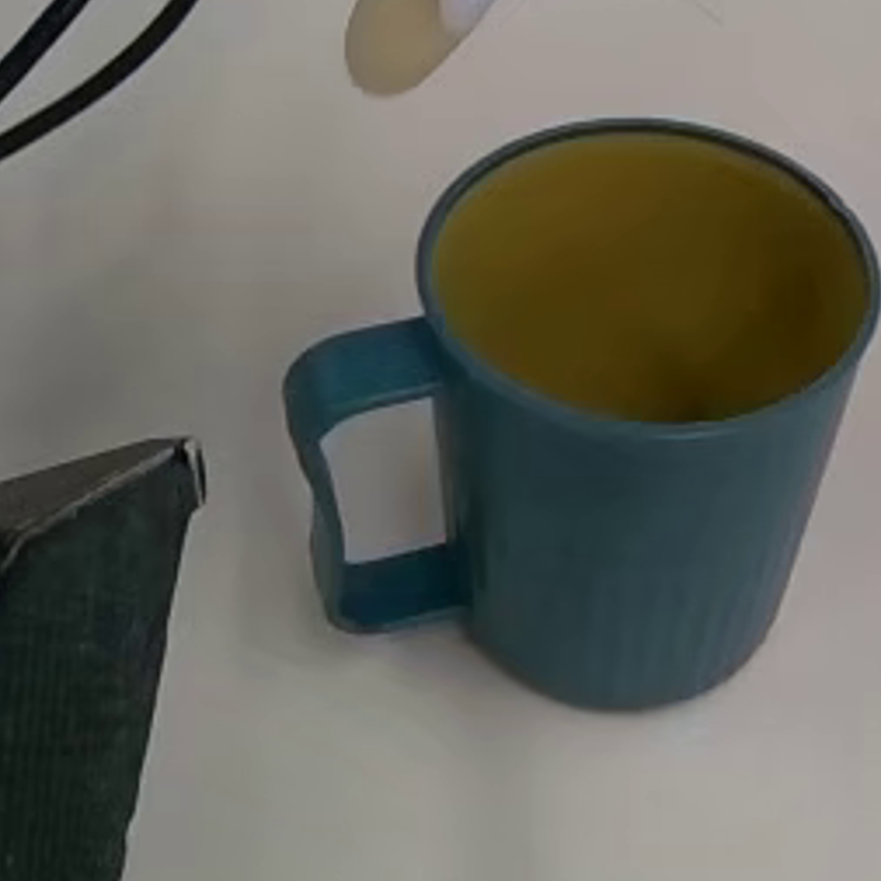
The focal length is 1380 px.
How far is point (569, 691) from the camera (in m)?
0.281
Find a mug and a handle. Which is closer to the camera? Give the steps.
Mug: at (652, 297), depth ~ 28.6 cm
Handle: at (374, 367), depth ~ 23.5 cm
Compare the depths: 23.5 < 28.6
Closer to the camera: handle
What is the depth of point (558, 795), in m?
0.272
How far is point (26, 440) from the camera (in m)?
0.322
